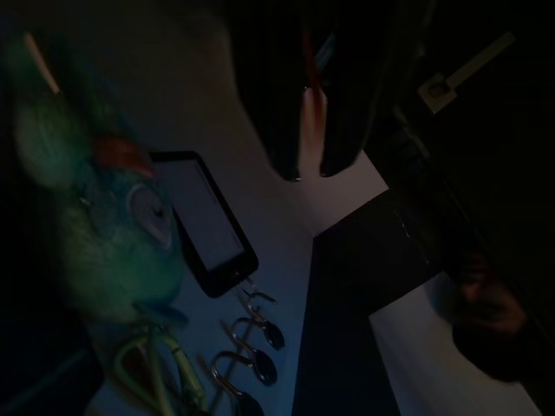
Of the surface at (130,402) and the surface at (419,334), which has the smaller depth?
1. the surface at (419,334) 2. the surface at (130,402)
2. the surface at (130,402)
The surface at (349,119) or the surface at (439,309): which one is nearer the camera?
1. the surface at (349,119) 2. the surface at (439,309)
1. the surface at (349,119)
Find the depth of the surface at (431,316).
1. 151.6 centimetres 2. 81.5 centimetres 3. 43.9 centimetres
2. 81.5 centimetres
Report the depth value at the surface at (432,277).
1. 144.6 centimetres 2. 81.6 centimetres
2. 81.6 centimetres
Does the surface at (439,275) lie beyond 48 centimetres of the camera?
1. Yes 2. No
1. Yes
